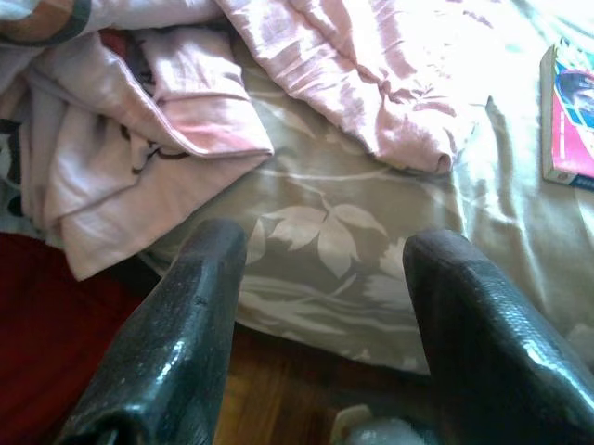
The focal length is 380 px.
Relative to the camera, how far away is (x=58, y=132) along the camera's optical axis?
0.259 meters

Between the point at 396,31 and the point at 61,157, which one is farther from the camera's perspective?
the point at 396,31

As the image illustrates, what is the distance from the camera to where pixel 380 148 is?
26.8 centimetres

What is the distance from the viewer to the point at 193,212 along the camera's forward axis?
28.1cm

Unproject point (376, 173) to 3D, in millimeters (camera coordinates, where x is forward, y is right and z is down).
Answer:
(276, 57, -36)

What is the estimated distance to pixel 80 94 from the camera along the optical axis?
0.816 feet

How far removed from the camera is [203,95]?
264 millimetres

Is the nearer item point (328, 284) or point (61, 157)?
point (61, 157)

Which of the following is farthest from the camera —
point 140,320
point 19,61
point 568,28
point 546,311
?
point 568,28

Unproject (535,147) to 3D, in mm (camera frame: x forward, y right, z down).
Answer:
(292, 185, -59)

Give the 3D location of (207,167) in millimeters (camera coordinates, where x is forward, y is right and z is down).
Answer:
(268, -64, -39)

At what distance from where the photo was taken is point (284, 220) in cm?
28.4

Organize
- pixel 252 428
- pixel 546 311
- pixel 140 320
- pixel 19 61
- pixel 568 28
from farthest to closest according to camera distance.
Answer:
pixel 252 428 > pixel 568 28 > pixel 546 311 > pixel 19 61 > pixel 140 320

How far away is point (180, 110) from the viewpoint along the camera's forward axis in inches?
10.31

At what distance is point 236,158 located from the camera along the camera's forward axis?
26.8 centimetres

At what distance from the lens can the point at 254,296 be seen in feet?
1.153

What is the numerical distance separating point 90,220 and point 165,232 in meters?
0.050

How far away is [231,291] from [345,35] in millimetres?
274

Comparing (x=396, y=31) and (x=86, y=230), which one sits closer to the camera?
(x=86, y=230)

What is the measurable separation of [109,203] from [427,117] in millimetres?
232

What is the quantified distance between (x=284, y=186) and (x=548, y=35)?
11.96 inches

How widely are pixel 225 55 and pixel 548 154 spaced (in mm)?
254

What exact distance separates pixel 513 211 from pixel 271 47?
0.716ft
